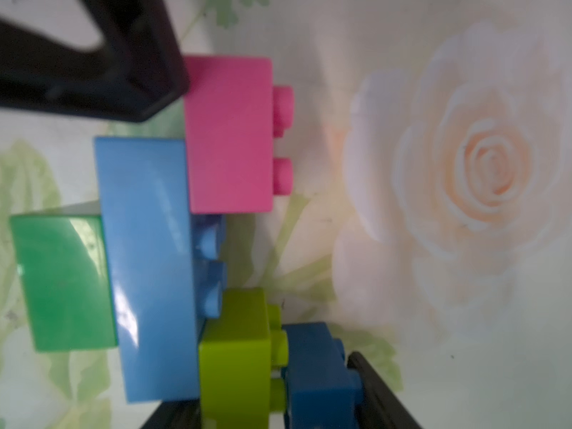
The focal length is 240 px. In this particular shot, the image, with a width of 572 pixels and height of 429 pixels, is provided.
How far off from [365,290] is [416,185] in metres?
0.046

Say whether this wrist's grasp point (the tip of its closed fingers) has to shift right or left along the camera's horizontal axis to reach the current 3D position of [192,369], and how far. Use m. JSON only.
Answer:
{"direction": "left", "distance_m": 0.024}

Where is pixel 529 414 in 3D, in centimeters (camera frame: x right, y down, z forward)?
(13.2, 10.1, 13.0)

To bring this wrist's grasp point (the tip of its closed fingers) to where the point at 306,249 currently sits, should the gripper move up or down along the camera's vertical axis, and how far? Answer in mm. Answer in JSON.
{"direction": "up", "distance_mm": 41}

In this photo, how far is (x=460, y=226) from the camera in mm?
106

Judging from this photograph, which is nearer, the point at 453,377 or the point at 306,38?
the point at 306,38

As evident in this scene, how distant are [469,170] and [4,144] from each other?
0.175 m

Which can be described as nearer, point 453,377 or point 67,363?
point 67,363

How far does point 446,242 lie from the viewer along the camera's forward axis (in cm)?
10.6

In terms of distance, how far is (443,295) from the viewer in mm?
110

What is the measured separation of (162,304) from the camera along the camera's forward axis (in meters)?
0.062

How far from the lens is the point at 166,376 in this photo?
6.4cm

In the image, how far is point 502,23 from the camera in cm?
9.6

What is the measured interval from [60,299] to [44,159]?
0.049 meters

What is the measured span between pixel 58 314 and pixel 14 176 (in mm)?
52

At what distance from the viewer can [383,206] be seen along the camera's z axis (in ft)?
0.328

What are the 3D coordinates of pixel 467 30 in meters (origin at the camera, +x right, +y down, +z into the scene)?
(0.068, -0.064, 0.094)

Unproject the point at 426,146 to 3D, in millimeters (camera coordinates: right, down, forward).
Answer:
(56, -25, 99)

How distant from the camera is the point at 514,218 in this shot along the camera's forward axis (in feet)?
0.357

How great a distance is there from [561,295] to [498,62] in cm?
10.7

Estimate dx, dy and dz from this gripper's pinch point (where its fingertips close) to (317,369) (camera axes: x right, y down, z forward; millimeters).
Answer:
(12, -8, -17)

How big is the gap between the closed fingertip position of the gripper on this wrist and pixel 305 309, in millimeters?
21

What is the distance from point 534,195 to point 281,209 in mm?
112

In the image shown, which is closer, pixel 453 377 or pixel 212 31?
pixel 212 31

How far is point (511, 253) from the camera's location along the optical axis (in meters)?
0.112
